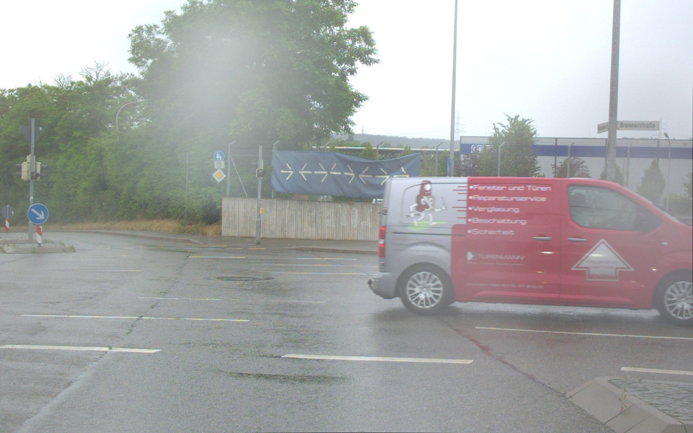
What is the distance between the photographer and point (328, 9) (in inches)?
1884

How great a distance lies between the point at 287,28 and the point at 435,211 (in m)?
31.8

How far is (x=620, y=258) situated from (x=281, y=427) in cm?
842

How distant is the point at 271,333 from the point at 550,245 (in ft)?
13.1

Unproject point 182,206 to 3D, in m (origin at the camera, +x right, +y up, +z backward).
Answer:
(-8.06, 0.27, -61.57)

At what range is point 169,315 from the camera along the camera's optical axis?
16.4 meters

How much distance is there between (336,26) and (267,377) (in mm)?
43040

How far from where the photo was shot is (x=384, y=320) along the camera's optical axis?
52.8ft

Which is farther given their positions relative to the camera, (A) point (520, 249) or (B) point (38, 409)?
(A) point (520, 249)

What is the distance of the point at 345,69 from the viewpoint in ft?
160

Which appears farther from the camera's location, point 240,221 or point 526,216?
point 240,221

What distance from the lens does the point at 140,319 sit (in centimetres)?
1576

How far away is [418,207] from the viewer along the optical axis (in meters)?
16.2

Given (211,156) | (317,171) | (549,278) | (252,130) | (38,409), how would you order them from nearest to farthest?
(38,409) → (549,278) → (317,171) → (252,130) → (211,156)

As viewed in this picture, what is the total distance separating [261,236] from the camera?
45.7 metres

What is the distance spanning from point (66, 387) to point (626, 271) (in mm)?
8086

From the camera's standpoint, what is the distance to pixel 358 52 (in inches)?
1969

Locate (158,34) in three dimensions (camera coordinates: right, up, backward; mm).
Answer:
(-8778, 8353, -58630)

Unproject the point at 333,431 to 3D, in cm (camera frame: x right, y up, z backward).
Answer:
(-7, -142, -804)

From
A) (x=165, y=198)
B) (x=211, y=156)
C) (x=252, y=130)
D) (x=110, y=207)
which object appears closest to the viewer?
(x=252, y=130)

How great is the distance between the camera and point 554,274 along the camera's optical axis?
51.7ft

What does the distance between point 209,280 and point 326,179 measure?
21.2m
